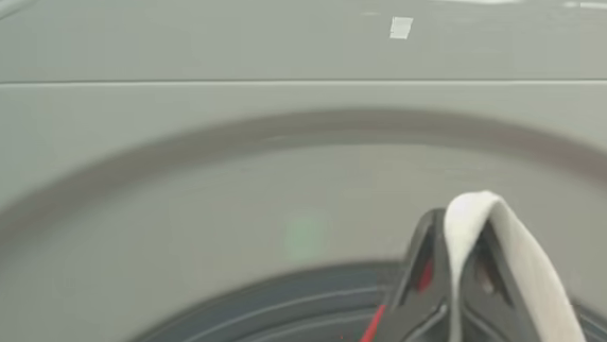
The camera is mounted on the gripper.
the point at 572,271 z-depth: 185mm
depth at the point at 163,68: 188mm
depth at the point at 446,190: 188mm
